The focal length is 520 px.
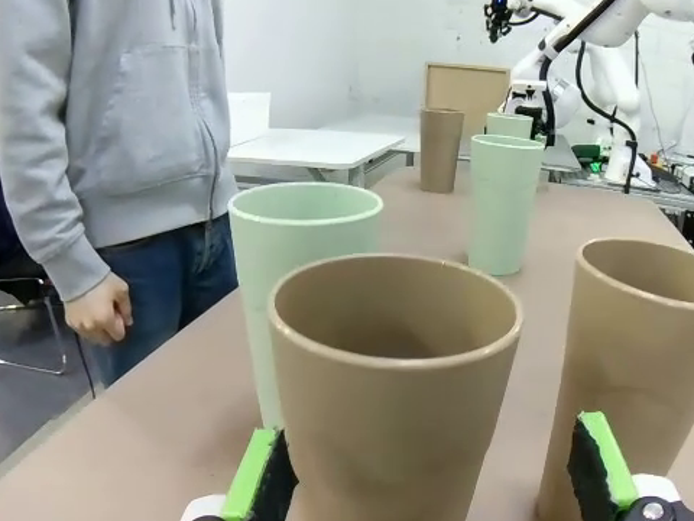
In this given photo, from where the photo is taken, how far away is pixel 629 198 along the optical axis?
105.4 centimetres

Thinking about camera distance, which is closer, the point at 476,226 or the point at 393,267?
the point at 393,267

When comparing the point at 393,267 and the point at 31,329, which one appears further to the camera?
the point at 31,329

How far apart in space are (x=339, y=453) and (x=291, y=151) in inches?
53.82

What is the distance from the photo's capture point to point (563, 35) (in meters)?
0.979

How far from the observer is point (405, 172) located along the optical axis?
1.170 metres

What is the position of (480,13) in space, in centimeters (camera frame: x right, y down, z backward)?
(90.9, -172.8, -330.3)

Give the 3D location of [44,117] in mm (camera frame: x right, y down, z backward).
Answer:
(-371, -175, -552)

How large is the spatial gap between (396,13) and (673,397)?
3749 mm

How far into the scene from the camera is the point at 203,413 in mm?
361

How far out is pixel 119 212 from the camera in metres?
0.674

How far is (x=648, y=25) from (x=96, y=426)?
3.726 metres

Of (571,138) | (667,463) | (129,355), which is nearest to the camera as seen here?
(667,463)

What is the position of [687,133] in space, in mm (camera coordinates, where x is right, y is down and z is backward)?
(2191, -845, -2833)

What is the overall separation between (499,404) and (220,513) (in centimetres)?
10.5

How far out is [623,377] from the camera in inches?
7.86

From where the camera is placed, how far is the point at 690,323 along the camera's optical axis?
174 mm

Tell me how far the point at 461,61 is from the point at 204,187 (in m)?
3.137

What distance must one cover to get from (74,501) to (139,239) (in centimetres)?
49.8

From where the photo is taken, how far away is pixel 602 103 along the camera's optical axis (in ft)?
5.906

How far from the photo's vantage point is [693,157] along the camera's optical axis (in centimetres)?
258.6

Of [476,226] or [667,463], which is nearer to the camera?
[667,463]

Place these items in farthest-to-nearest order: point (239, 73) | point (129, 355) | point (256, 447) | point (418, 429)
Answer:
point (239, 73) → point (129, 355) → point (418, 429) → point (256, 447)
